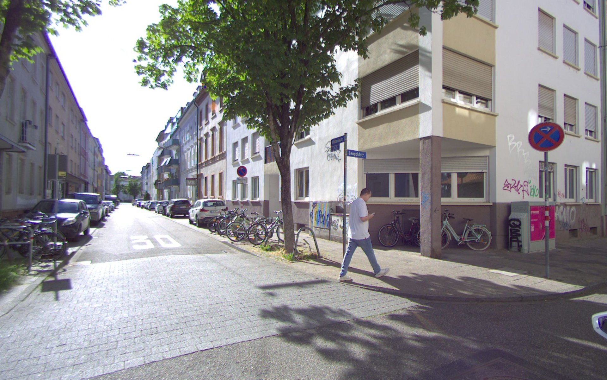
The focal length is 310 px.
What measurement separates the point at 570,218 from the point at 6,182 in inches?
1035

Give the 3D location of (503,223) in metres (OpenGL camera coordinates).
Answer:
(6.26, -0.94, -9.86)

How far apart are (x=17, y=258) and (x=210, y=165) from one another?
21465mm

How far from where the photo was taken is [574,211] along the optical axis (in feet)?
41.5

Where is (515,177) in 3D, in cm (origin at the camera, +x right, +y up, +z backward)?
(695, 46, -1032)

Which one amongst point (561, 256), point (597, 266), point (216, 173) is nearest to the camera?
point (597, 266)

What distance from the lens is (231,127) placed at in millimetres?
22848

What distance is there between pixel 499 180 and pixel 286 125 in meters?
6.86

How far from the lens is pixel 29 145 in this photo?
18365 millimetres

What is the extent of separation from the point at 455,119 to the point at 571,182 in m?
8.12

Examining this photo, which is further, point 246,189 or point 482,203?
point 246,189

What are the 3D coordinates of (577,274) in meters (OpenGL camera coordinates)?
(5.65, -1.64, -6.49)

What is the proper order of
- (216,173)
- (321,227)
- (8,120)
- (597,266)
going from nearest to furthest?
(597,266)
(321,227)
(8,120)
(216,173)

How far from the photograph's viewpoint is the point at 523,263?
7149 mm

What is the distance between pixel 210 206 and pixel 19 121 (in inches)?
449

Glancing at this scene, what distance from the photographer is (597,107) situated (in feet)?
45.9

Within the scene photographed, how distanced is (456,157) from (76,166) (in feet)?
152

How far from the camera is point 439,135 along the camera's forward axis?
329 inches

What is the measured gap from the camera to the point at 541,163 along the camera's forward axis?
37.5ft

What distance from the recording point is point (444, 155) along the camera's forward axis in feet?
33.4

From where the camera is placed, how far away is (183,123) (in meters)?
41.1

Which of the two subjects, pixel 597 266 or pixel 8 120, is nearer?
pixel 597 266
